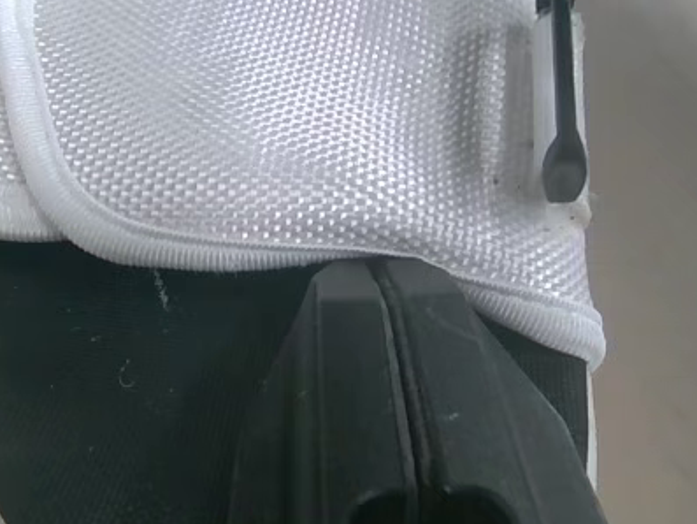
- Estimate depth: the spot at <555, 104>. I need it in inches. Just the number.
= 3.7
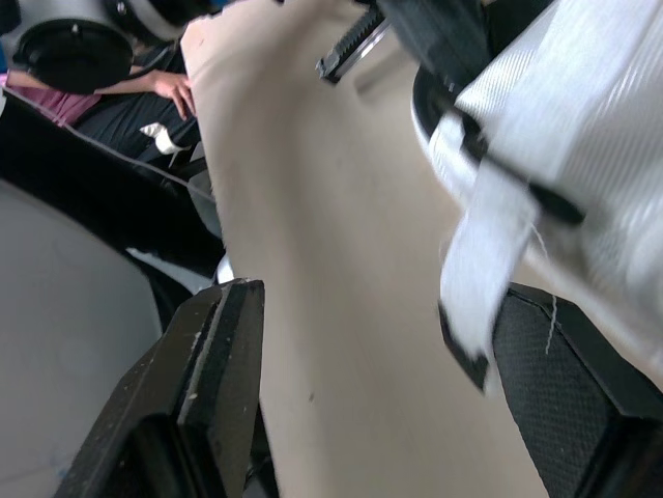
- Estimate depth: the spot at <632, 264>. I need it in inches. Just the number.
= 2.9
